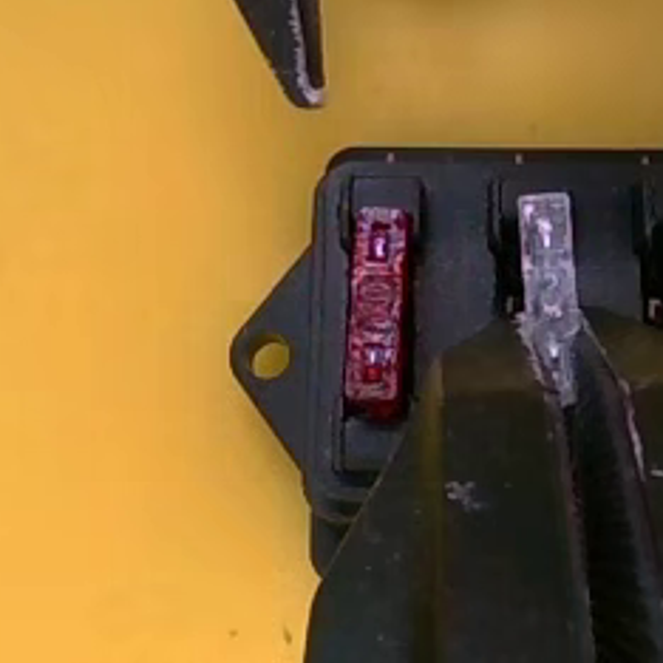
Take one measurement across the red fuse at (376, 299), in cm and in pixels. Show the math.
Actual size ≈ 2.0 cm
Endpoints: (374, 418), (379, 208)
Size in the image = √((379 − 374)² + (418 − 208)²) = 210 px
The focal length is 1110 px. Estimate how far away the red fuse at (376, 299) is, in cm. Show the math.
Depth = focal length × actual size / size in the image = 1110 × 2.0 / 210 = 10.6 cm
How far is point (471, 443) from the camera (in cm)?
7.1
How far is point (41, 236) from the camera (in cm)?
13.5
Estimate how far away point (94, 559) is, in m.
0.124
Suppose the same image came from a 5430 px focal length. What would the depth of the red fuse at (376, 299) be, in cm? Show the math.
Depth = focal length × actual size / size in the image = 5430 × 2.0 / 210 = 51.7 cm
